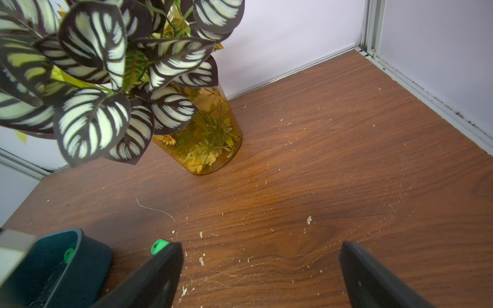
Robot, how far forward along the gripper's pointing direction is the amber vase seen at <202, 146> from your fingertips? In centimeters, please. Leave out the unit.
22.1

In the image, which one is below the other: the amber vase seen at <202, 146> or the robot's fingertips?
the robot's fingertips

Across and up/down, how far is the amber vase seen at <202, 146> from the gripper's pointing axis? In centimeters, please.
9.6 to the left, 3.9 down

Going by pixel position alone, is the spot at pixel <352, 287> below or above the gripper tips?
below

